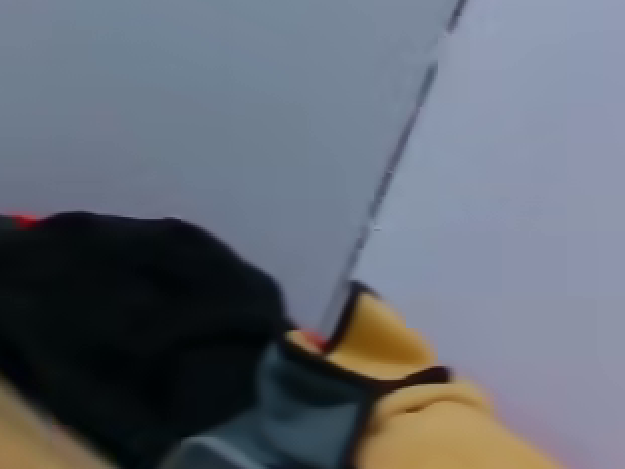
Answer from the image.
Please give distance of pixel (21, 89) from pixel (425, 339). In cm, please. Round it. 33 cm
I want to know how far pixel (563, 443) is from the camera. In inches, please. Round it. 27 in
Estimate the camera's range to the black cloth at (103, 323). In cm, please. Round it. 64 cm
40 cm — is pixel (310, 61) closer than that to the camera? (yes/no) no
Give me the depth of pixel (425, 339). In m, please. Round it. 0.86 m
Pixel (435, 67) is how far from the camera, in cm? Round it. 94 cm
